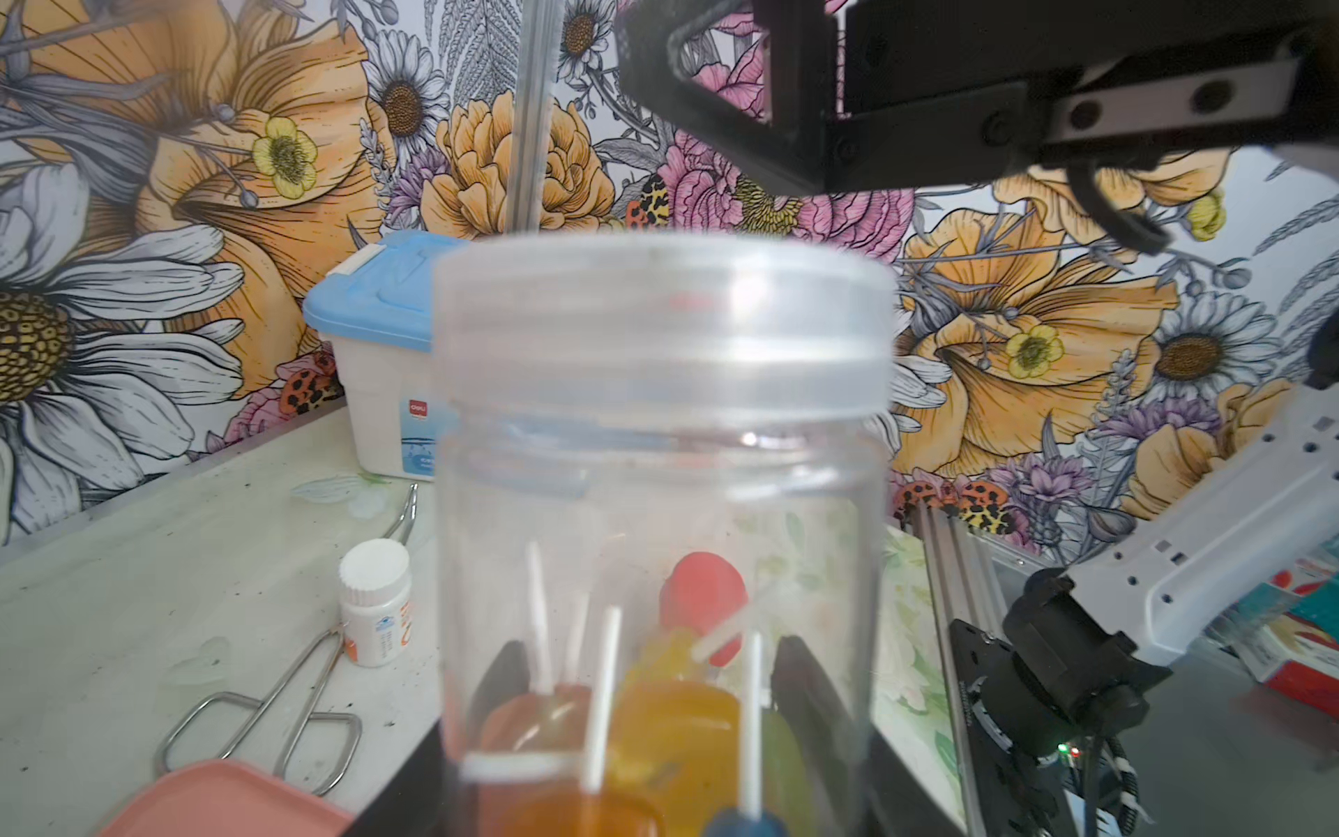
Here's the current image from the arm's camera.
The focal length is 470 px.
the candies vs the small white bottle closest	The candies.
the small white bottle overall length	92mm.
